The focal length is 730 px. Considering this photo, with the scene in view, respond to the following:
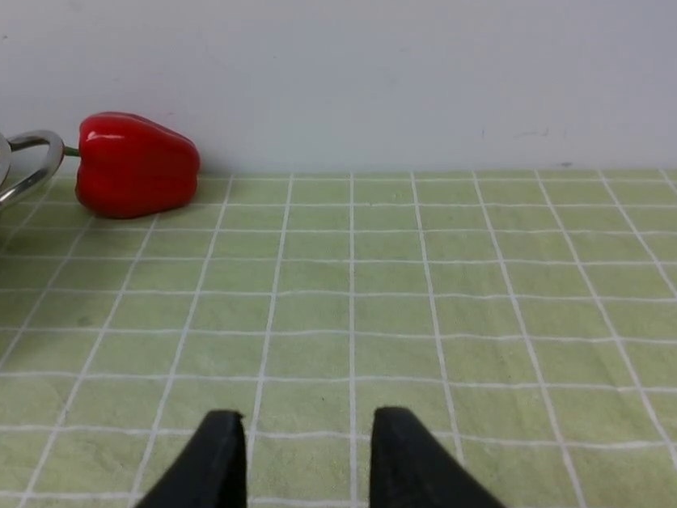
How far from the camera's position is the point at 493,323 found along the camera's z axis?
15.44 inches

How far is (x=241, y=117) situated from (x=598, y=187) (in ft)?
0.828

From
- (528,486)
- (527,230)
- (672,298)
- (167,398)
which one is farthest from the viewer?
(527,230)

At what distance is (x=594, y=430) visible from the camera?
1.062ft

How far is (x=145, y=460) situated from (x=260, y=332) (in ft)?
0.329

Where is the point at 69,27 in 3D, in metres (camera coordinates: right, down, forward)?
(-0.185, -0.156, 0.497)

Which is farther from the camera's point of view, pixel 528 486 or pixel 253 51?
pixel 253 51

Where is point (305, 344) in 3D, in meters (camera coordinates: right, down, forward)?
(-0.017, 0.047, 0.382)

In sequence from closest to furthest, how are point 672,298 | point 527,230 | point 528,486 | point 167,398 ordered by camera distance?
1. point 528,486
2. point 167,398
3. point 672,298
4. point 527,230

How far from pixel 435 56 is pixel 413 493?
444 millimetres

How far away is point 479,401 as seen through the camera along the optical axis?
34.1 cm

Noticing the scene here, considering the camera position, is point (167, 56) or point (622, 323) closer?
point (622, 323)

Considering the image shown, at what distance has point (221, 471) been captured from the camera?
9.2 cm

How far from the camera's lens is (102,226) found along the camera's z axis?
49.8 cm

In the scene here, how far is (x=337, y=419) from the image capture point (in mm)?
333

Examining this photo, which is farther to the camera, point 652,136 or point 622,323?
point 652,136

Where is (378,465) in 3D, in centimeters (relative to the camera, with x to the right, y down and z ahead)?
(0.6, 3.1, 10.7)

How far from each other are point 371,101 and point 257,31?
92 millimetres

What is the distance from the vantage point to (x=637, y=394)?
1.119 ft

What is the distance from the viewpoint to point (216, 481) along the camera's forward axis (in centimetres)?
8.9

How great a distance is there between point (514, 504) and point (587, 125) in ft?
1.031

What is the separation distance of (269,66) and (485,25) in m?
0.144

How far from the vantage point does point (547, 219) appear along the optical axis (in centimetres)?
48.2
